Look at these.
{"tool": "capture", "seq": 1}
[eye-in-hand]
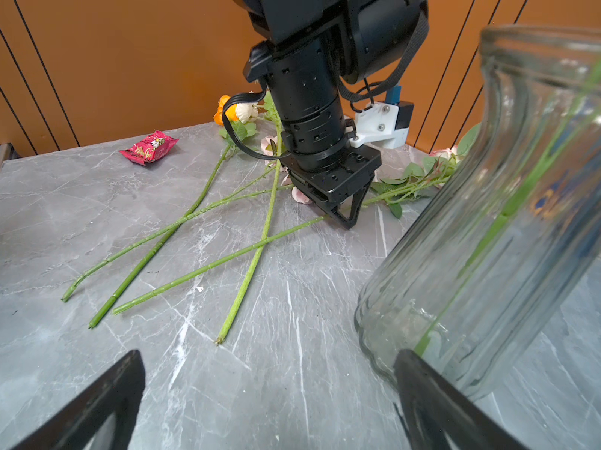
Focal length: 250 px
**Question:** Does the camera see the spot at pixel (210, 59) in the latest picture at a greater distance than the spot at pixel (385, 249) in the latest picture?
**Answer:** yes

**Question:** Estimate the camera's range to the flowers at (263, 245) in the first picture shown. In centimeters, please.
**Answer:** ~28.9 centimeters

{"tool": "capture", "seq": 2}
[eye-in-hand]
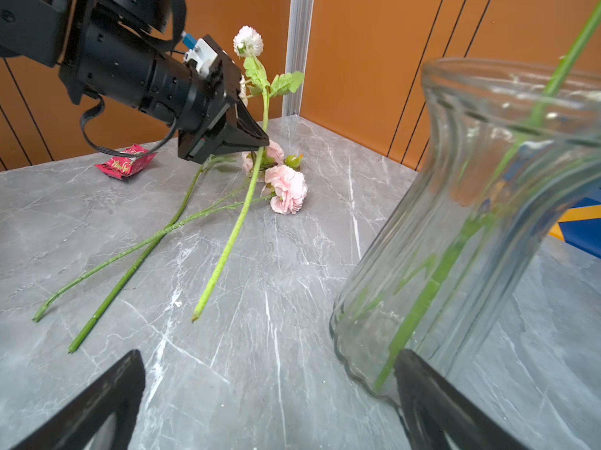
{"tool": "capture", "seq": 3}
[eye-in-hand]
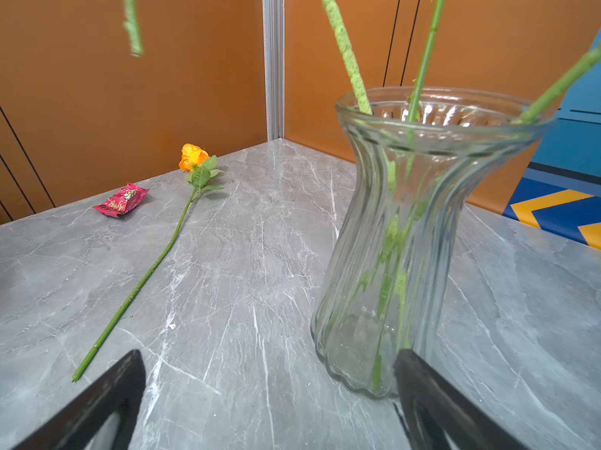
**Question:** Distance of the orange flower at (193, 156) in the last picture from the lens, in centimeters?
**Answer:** ~55.0 centimeters

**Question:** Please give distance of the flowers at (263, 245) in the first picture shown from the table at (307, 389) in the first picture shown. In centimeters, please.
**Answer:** ~14.0 centimeters

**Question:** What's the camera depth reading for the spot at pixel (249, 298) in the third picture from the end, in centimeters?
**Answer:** ~25.2 centimeters

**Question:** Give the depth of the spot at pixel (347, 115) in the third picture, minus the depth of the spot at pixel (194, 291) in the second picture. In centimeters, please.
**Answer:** -13.3 centimeters

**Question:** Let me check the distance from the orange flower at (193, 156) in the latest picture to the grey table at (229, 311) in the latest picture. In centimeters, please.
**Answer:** ~39.4 centimeters

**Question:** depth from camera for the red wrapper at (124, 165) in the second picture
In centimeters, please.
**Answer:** ~39.9 centimeters

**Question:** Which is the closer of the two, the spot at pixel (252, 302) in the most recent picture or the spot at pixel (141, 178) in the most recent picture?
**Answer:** the spot at pixel (252, 302) in the most recent picture

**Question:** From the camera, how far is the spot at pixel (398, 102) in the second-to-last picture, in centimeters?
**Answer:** ~57.8 centimeters

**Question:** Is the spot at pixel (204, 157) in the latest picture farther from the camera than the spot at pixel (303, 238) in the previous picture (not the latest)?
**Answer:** yes

